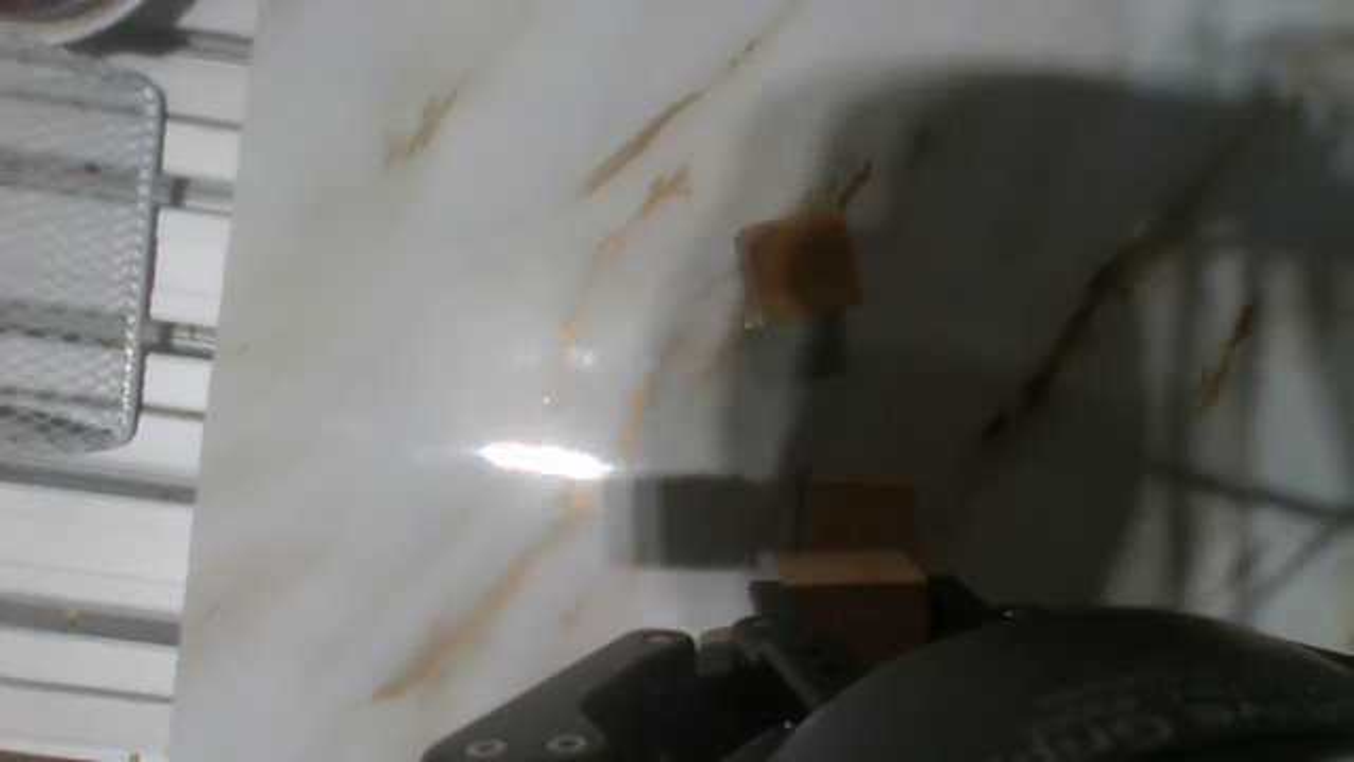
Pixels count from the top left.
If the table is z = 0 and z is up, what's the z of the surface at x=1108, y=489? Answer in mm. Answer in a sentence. Its height is 0 mm.
